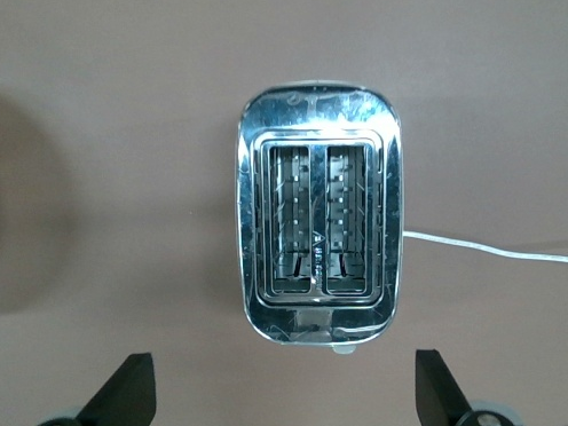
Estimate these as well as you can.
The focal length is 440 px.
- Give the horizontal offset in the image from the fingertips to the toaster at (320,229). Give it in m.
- My estimate is 0.019 metres to the right.
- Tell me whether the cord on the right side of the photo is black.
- No, the cord is white.
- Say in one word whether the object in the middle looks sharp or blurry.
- Sharp
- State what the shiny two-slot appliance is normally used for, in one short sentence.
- It is normally used for toasting slices of bread.
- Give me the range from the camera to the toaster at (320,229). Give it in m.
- Around 0.412 metres.
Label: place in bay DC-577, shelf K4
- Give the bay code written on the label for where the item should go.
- Bay DC-577
